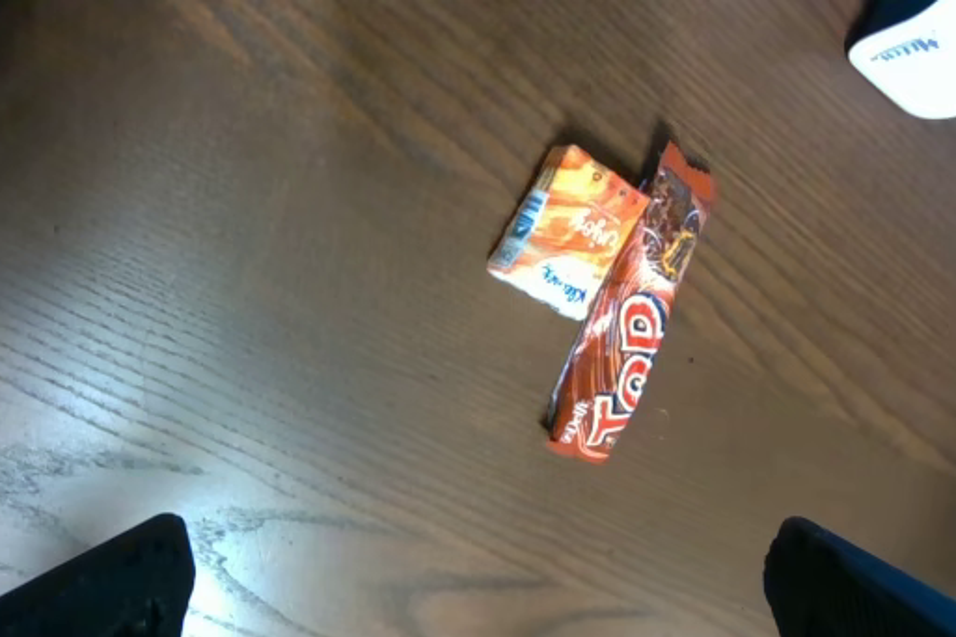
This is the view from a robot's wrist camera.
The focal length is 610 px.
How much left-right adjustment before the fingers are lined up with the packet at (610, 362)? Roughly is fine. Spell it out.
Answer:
Seventy-three millimetres to the right.
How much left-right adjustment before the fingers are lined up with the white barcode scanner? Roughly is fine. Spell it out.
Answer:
Two hundred fifty-four millimetres to the right.
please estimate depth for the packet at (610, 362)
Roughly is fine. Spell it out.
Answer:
Three hundred twenty-eight millimetres.
